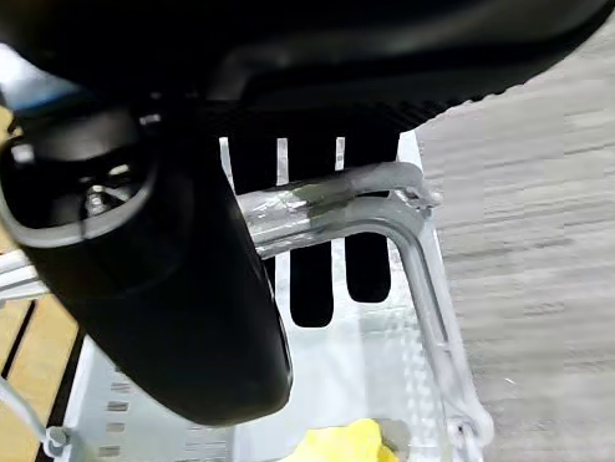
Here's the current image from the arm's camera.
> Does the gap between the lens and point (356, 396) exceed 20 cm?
yes
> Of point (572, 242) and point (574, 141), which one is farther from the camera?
point (574, 141)
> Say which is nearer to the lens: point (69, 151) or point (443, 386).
point (69, 151)
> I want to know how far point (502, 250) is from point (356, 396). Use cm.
48.0
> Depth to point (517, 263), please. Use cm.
68.3
